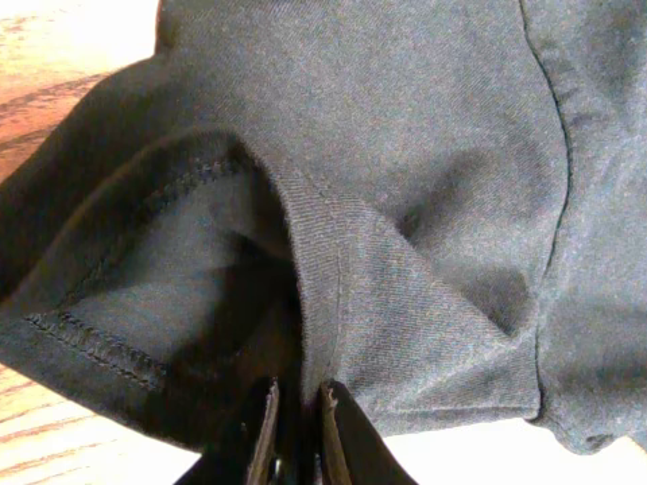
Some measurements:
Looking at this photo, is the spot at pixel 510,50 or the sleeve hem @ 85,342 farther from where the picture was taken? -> The spot at pixel 510,50
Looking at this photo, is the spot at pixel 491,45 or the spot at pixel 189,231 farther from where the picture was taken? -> The spot at pixel 491,45
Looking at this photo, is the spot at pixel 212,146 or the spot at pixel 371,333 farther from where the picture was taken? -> The spot at pixel 371,333
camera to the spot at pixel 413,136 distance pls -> 126 millimetres
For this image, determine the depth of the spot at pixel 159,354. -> 115 millimetres
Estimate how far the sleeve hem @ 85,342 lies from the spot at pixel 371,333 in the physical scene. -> 75 millimetres
